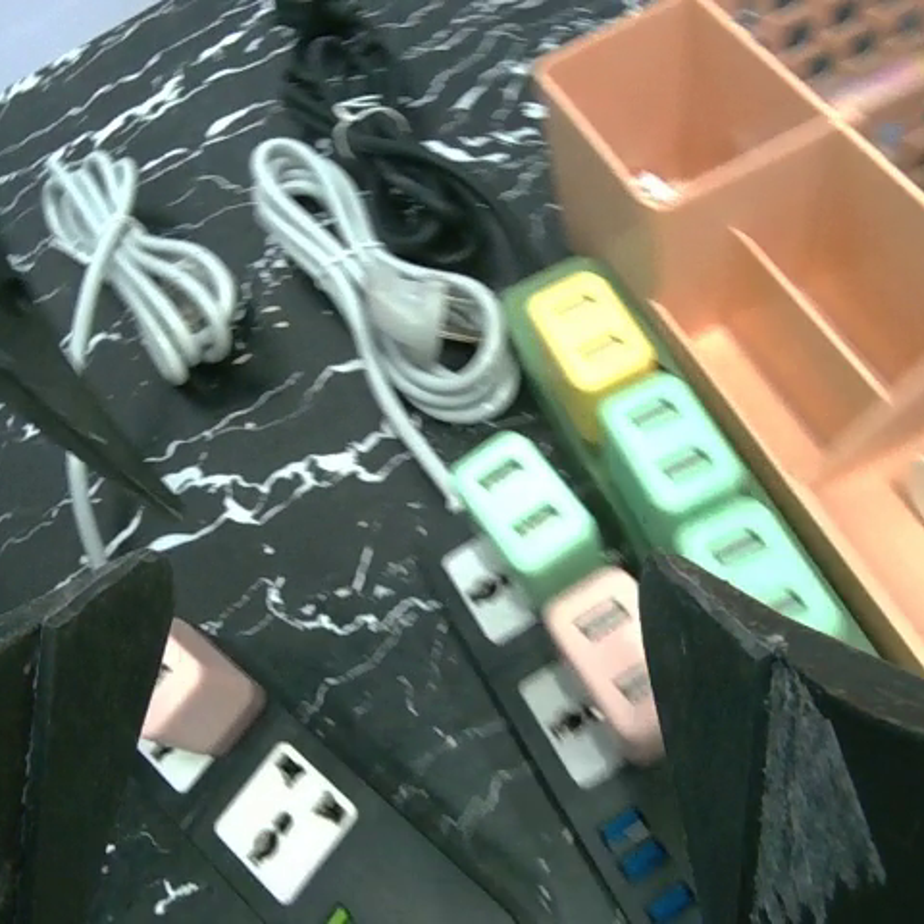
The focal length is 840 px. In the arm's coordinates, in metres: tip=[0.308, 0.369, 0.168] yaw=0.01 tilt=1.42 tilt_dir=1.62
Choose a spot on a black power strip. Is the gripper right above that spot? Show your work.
Black power strip: pixel (615, 797)
Going straight down, the gripper lands at: (516, 725)
Gap right in the image ≈ 0.027 m
Gap up in the image ≈ -0.021 m
Image right, in the arm's axes = (cos(yaw), sin(yaw)) = (cos(0.01), sin(0.01)) = (1.000, 0.010)
Image up, in the arm's axes = (-sin(yaw), cos(yaw)) = (-0.010, 1.000)
Move = gap right × image right + gap up × image up = 0.027 × (1.000, 0.010) + (-0.021) × (-0.010, 1.000) = (0.027, -0.021) m
Target = tip + move = (0.308, 0.369) + (0.027, -0.021) = (0.335, 0.348) m
Length of the move = √(0.027² + (-0.021)²) = 0.034 m
Lined up (within 0.02 m)? 0.034 ≥ 0.02, so no
